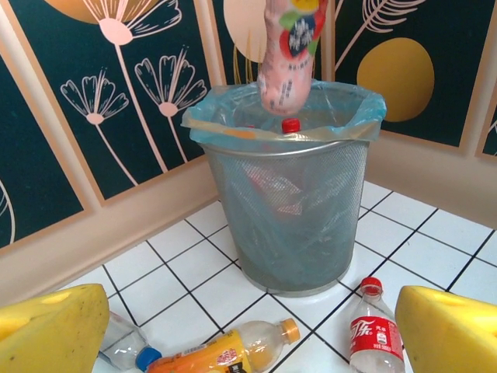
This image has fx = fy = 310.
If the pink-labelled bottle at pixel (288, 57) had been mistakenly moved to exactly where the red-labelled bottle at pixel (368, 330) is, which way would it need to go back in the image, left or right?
left
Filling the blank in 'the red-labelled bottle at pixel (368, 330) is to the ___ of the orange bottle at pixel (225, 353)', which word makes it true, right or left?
right
